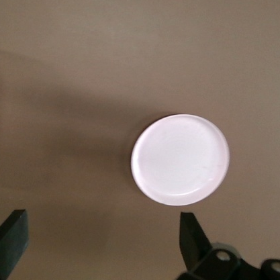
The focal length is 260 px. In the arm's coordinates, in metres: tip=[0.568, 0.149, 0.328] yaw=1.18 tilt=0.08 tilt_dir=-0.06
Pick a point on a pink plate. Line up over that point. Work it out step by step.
Pink plate: at (180, 159)
Going straight down, the gripper lands at: (110, 120)
Offset right in the picture ≈ 0.135 m
Offset up in the picture ≈ -0.080 m
Picture right, in the arm's axes = (cos(yaw), sin(yaw)) = (cos(1.18), sin(1.18)) = (0.381, 0.925)
Picture up, in the arm's axes = (-sin(yaw), cos(yaw)) = (-0.925, 0.381)
Move = offset right × picture right + offset up × picture up = 0.135 × (0.381, 0.925) + (-0.080) × (-0.925, 0.381) = (0.125, 0.094) m
Goal = tip + move = (0.568, 0.149) + (0.125, 0.094) = (0.693, 0.243) m
Length of the move = √(0.125² + 0.094²) = 0.156 m
Lined up already (within 0.02 m)? 0.156 ≥ 0.02, so no
